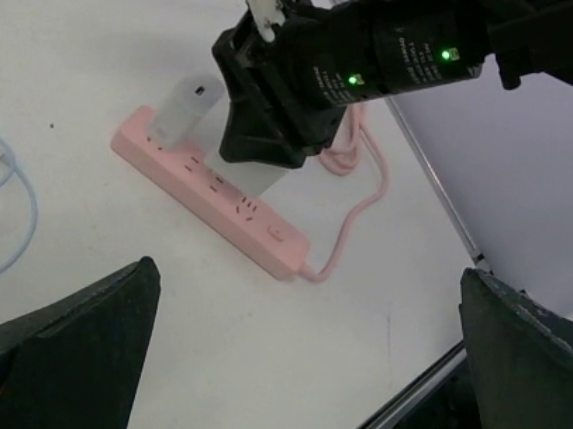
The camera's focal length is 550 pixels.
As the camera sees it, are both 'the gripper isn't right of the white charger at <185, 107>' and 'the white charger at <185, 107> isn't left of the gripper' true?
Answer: no
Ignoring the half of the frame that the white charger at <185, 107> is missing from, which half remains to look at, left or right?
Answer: left
